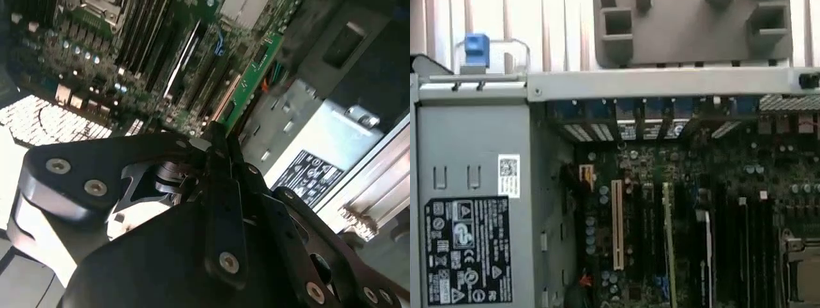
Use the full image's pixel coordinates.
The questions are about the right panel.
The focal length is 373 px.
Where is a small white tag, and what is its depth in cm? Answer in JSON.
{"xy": [509, 174], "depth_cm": 22.1}
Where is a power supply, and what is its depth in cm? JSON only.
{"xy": [468, 244], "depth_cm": 22.0}
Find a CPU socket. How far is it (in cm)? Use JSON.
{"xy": [816, 276], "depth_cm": 36.9}
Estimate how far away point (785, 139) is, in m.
0.371
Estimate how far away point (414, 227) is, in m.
0.216
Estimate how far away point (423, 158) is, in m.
0.218
